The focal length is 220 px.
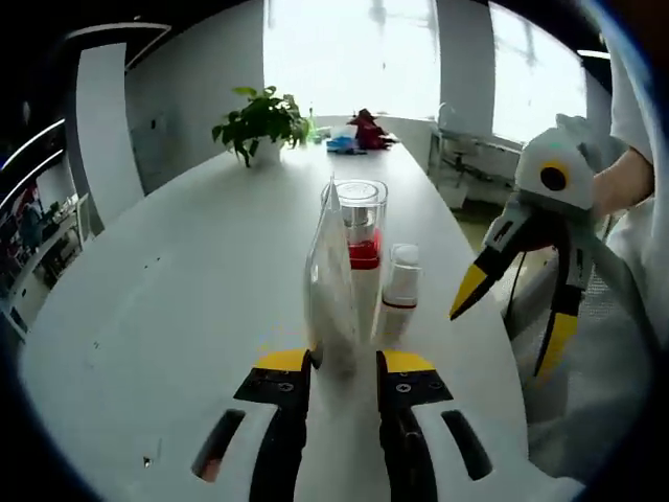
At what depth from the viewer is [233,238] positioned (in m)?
0.389

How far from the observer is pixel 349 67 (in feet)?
5.456

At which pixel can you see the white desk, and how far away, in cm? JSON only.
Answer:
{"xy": [189, 314], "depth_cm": 24.6}

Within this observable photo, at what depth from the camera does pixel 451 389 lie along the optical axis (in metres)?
0.169

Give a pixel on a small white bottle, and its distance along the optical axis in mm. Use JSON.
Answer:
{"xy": [400, 288], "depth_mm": 153}

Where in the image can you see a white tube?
(330,282)

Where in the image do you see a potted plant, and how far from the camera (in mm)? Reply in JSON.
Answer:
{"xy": [259, 123], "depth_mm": 685}

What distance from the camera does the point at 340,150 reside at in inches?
36.49

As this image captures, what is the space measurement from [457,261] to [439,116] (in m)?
2.155

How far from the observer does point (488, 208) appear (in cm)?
219.0

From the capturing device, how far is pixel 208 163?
1033 mm

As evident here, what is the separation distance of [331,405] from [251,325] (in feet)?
0.433

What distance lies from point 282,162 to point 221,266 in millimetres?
637

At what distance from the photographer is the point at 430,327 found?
0.232m

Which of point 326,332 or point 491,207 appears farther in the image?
point 491,207

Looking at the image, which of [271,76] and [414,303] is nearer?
[414,303]

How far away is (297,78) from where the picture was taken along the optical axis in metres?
1.769

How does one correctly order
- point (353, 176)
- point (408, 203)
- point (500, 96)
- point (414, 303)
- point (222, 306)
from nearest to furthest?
1. point (414, 303)
2. point (222, 306)
3. point (408, 203)
4. point (353, 176)
5. point (500, 96)

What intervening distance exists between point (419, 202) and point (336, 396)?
45.6cm

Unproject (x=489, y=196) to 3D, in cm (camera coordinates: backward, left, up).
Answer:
(-202.3, -168.7, 62.0)

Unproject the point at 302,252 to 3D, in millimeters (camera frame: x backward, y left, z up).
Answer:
(-350, 59, -2)

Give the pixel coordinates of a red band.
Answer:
(362, 245)
